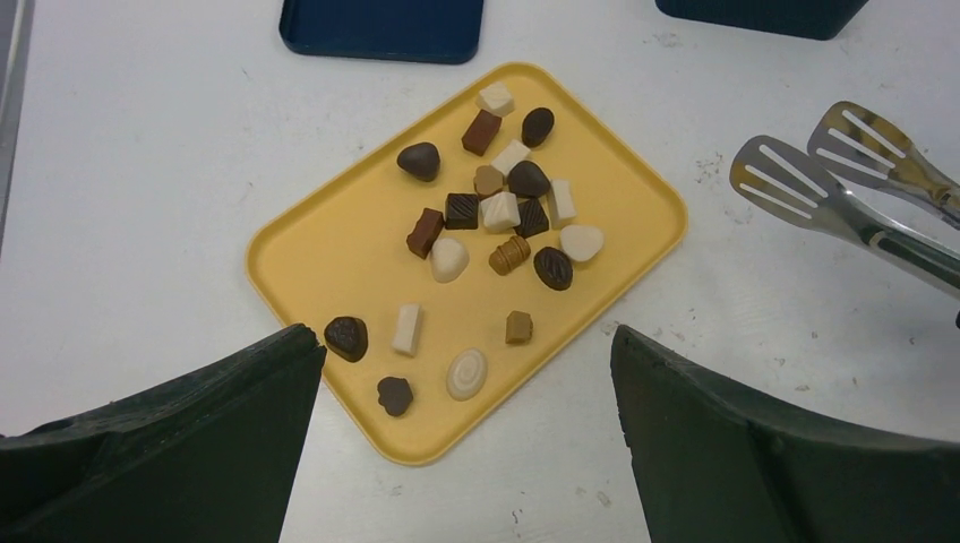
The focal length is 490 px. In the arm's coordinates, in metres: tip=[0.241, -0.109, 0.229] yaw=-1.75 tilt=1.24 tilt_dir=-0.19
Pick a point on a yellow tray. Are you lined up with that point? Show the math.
Yellow tray: at (331, 263)
Spot straight below the gripper: (457, 406)
Gap right in the picture ≈ -0.102 m
Gap up in the picture ≈ 0.108 m
Picture right, in the arm's axes = (cos(yaw), sin(yaw)) = (cos(-1.75), sin(-1.75)) = (-0.178, -0.984)
Picture up, in the arm's axes = (-sin(yaw), cos(yaw)) = (0.984, -0.178)
Move = gap right × picture right + gap up × picture up = -0.102 × (-0.178, -0.984) + 0.108 × (0.984, -0.178) = (0.124, 0.081) m
Goal = tip + move = (0.241, -0.109) + (0.124, 0.081) = (0.365, -0.028) m
Length of the move = √(0.124² + 0.081²) = 0.148 m
Lined up (within 0.02 m)? 0.148 ≥ 0.02, so no
